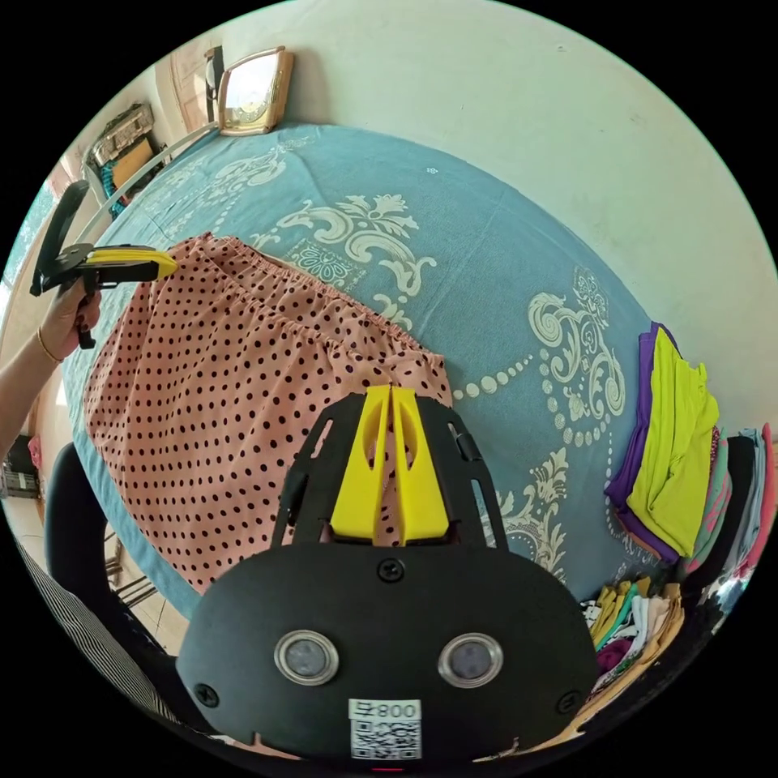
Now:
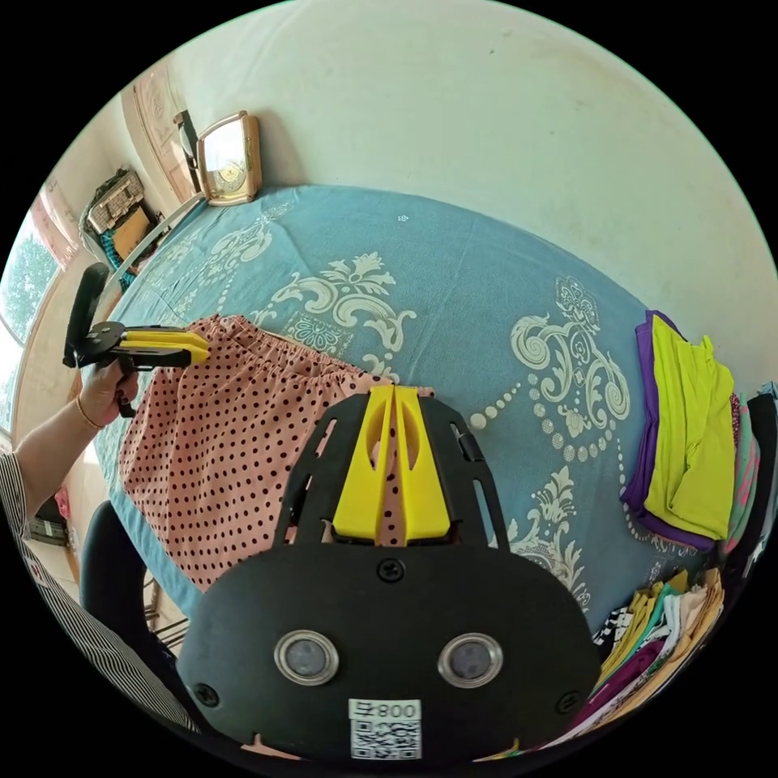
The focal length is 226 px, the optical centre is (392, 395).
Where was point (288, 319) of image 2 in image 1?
[293, 246]
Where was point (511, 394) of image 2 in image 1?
[523, 364]
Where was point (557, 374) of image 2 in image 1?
[566, 356]
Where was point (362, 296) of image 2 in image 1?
[380, 234]
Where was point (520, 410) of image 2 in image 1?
[530, 382]
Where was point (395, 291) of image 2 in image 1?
[416, 236]
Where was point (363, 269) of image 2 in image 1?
[384, 208]
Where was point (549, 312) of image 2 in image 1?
[565, 295]
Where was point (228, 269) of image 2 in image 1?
[232, 192]
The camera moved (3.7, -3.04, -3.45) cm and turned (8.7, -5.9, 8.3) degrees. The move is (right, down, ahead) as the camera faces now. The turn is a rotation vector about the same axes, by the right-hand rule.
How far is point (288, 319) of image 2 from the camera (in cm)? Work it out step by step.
Same point in image 1: (293, 246)
Lens distortion: too large to triangulate
Depth ≈ 40.0 cm
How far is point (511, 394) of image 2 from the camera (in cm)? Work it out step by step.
Same point in image 1: (523, 364)
Lens distortion: too large to triangulate
Depth ≈ 33.0 cm
